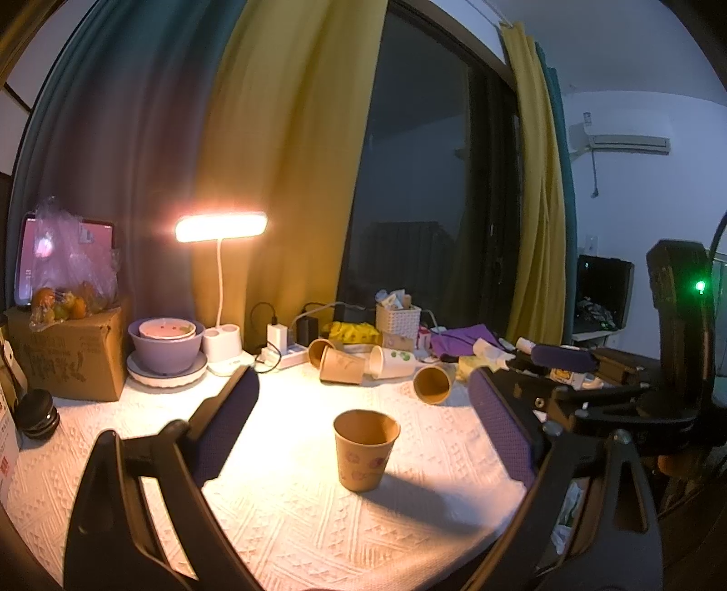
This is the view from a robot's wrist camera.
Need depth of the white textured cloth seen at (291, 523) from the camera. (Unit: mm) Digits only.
197
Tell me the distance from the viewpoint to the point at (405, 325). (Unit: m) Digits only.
0.725
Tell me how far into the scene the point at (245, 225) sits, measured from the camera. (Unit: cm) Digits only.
41.9
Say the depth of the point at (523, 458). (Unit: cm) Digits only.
6.4
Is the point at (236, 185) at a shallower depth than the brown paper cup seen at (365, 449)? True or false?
False
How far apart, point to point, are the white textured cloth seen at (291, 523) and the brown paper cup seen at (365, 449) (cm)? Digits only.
11.2
